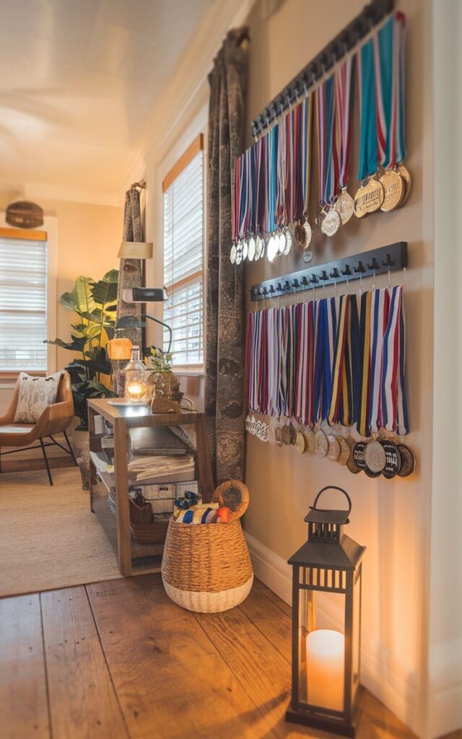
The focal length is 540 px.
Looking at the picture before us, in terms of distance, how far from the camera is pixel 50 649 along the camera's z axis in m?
1.80

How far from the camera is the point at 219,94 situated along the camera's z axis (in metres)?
2.60

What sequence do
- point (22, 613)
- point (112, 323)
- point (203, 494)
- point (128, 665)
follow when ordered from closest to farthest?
point (128, 665), point (22, 613), point (203, 494), point (112, 323)

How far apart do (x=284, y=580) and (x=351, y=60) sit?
72.6 inches

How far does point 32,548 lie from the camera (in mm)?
2742

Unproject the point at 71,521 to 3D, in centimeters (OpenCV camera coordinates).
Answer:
(-95, 90, 322)

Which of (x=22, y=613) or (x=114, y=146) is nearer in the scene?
(x=22, y=613)

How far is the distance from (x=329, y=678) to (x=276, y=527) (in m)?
0.87

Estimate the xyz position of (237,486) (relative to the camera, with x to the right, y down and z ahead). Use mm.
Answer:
(28, 475, 2213)

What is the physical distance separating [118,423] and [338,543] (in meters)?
1.23

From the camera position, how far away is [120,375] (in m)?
4.29

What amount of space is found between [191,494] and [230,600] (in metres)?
0.57

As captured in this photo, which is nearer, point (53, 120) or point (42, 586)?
point (42, 586)

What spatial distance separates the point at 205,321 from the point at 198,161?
114 centimetres

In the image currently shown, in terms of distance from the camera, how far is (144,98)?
3.58 metres

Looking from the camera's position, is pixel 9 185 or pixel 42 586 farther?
pixel 9 185

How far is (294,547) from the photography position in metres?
2.10

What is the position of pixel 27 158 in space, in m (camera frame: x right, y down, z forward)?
(-1.73, -1.80, 4.62)

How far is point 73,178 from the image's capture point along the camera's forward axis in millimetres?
5090

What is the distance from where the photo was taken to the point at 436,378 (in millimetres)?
1369

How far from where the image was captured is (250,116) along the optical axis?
2506 mm

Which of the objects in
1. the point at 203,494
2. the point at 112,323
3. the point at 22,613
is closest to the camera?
the point at 22,613

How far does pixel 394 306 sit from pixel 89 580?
1.75m
